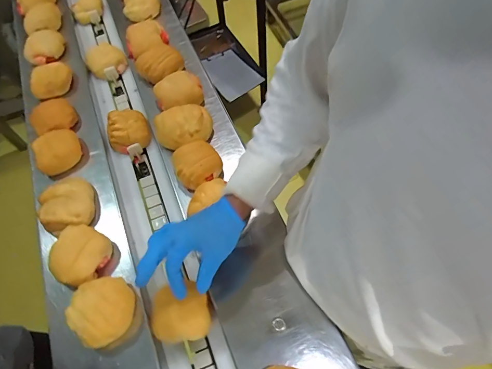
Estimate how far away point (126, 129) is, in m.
0.644
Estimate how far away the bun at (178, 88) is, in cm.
64.3
